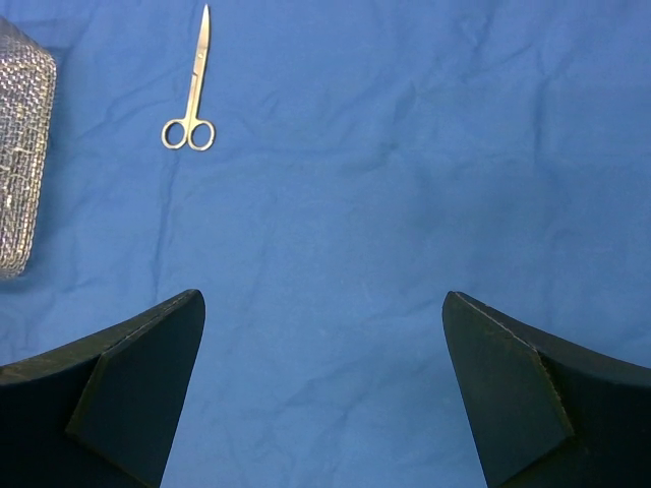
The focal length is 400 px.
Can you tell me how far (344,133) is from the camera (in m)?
0.32

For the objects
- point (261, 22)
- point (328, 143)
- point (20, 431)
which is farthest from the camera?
point (261, 22)

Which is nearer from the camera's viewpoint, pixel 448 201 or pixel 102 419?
pixel 102 419

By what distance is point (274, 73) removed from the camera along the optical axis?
34.4 centimetres

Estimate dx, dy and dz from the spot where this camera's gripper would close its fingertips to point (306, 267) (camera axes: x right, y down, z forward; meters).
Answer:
(-0.010, 0.001, 0.171)

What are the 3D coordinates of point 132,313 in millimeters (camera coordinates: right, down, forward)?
(-171, 64, 357)

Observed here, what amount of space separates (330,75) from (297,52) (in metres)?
0.04

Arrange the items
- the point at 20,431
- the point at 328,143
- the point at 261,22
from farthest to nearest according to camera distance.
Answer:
the point at 261,22 > the point at 328,143 > the point at 20,431

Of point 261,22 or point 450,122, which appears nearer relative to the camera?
point 450,122

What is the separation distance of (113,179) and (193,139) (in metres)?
0.09

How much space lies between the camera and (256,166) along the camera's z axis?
0.34 meters

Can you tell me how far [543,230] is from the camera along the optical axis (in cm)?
28.0

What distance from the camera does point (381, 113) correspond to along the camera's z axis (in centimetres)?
31.6

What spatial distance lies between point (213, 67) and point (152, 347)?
31.9 cm

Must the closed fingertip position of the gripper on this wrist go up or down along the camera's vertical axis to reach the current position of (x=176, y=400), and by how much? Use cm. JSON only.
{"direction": "down", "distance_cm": 3.0}

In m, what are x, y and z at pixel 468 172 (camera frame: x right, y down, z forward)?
(0.108, -0.052, 0.296)

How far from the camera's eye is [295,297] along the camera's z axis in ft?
1.05

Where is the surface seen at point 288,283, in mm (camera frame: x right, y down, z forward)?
(-28, 33, 323)

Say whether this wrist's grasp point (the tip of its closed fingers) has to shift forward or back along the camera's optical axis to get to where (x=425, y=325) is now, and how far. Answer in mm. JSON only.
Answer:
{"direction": "forward", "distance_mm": 145}

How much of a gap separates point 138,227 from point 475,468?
33.5cm

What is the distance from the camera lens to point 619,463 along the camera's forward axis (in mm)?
61

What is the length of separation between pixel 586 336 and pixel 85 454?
29.5 cm

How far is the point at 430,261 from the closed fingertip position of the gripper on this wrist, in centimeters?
16.9

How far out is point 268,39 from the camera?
1.144 ft

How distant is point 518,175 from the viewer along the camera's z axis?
0.944 ft

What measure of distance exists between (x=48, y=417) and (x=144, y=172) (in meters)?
0.34

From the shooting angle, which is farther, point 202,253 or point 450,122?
point 202,253
